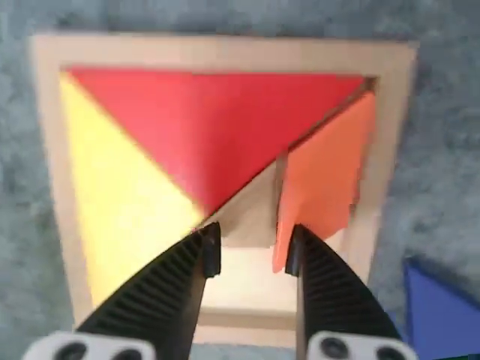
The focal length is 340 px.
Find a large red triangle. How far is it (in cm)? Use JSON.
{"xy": [212, 129], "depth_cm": 12.0}
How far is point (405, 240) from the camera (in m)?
0.136
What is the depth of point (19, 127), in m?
0.137
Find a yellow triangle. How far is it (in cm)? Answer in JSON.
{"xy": [133, 213], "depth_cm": 13.4}
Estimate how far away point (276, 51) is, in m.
0.109
